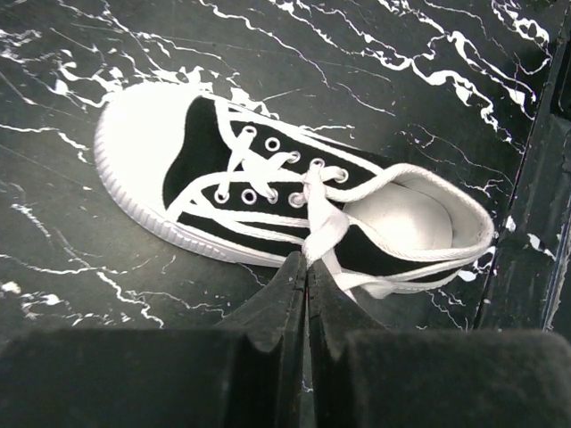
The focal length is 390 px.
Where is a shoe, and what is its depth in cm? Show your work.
Pixel: (244, 187)
Edges: (96, 133), (462, 266)
Span in the image = √((462 - 96)² + (266 - 133)²) = 389 px
True span ≈ 22.1 cm
Distance = focal length · true span / span in the image = 390 · 22.1 / 389 = 22.2 cm
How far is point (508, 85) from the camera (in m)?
0.357
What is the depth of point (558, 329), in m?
0.336
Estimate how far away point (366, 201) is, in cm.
24.4
